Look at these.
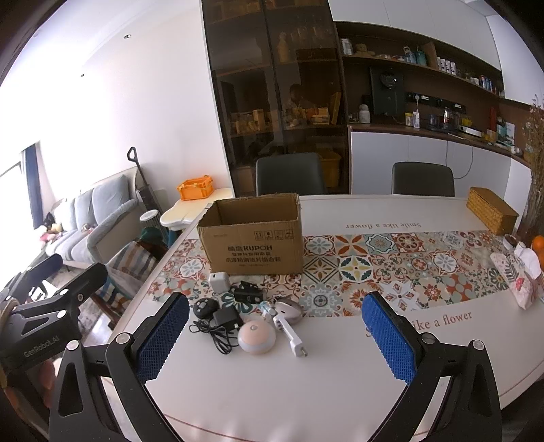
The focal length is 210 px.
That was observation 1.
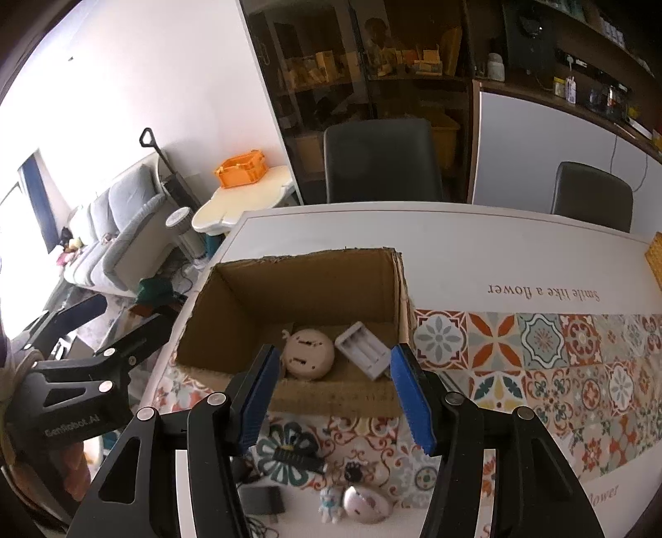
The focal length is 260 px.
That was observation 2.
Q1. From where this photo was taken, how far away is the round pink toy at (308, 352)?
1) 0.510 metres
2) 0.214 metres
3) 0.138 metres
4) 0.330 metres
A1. 4

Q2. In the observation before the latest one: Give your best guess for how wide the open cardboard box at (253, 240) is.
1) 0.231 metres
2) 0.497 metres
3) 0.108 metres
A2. 1

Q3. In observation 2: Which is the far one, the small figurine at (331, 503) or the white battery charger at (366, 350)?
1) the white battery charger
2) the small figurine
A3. 1

